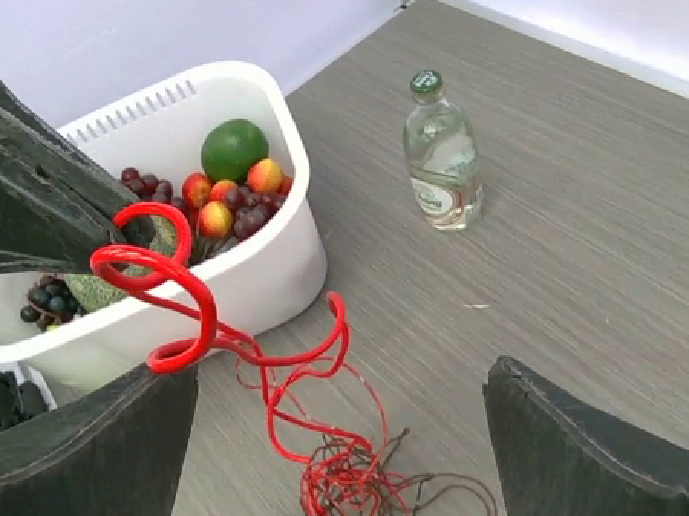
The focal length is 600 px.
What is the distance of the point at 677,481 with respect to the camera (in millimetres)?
69

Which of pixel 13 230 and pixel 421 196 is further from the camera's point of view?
pixel 421 196

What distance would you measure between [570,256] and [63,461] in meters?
0.54

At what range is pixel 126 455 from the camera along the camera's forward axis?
10.2 cm

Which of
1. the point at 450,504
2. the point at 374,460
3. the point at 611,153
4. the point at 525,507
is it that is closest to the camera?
the point at 525,507

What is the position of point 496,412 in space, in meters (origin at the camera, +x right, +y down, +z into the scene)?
(0.035, 0.036, 0.137)

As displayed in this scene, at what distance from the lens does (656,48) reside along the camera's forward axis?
660 mm

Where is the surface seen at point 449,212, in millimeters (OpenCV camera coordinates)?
(100, -44, 578)

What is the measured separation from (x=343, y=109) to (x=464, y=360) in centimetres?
38.9

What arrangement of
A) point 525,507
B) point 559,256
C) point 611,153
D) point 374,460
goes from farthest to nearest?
point 611,153 > point 559,256 > point 374,460 > point 525,507

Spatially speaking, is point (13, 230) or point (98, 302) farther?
point (98, 302)

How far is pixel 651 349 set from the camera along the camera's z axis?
0.48 m

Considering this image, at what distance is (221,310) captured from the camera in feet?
1.70

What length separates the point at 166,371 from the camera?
0.13 m

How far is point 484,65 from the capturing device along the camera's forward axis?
0.75m

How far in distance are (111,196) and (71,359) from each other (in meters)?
0.40

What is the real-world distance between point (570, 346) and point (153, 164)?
1.578 feet

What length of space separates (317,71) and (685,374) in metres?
0.66

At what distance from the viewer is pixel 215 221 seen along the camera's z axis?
61.3 centimetres

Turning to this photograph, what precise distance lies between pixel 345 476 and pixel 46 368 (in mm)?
266

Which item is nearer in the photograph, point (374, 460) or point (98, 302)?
point (374, 460)

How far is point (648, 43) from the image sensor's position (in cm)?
66.5

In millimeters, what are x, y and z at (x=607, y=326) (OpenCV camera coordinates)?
(223, 59, 503)
